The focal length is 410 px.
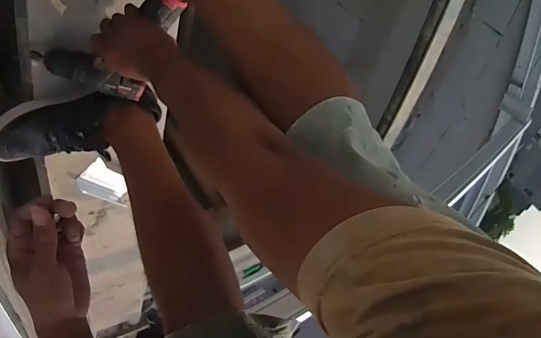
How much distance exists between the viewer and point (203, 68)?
15.78 inches

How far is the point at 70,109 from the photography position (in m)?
0.559

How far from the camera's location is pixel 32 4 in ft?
1.472

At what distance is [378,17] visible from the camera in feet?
6.495

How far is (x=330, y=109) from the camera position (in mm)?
362

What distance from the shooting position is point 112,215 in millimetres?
920

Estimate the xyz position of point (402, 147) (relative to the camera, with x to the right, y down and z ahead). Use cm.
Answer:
(70.2, -9.2, 210.7)

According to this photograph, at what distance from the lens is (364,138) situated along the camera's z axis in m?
0.356

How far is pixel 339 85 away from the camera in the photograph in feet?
1.291

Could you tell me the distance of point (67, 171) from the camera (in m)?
0.718
